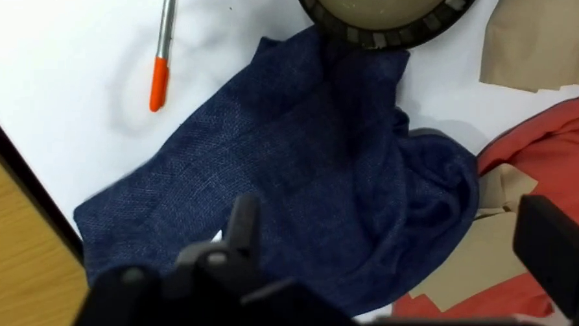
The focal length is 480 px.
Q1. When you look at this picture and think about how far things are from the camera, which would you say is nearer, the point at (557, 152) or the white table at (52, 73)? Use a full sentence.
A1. Measured from the camera, the closer of the point at (557, 152) and the white table at (52, 73) is the white table at (52, 73).

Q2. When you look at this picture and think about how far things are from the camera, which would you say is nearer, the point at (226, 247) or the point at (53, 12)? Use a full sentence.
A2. Measured from the camera, the closer of the point at (226, 247) and the point at (53, 12) is the point at (226, 247).

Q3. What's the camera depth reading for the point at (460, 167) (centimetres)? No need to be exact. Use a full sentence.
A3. By my estimate, the point at (460, 167) is 56 centimetres from the camera.

